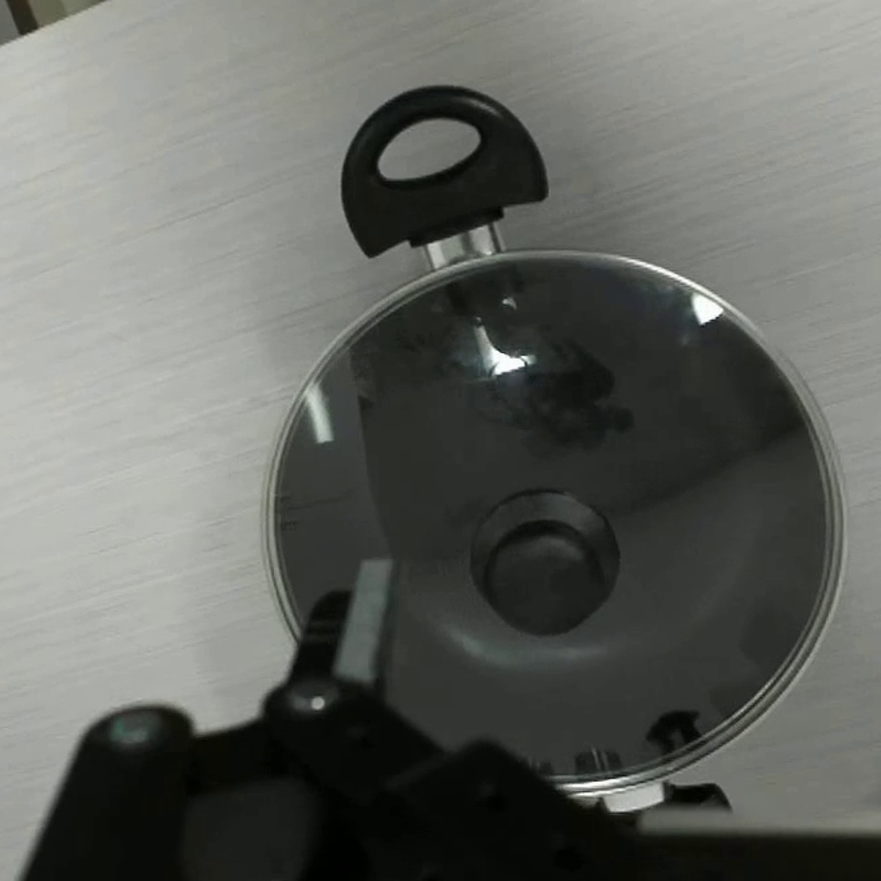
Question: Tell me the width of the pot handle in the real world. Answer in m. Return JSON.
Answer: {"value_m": 0.080}

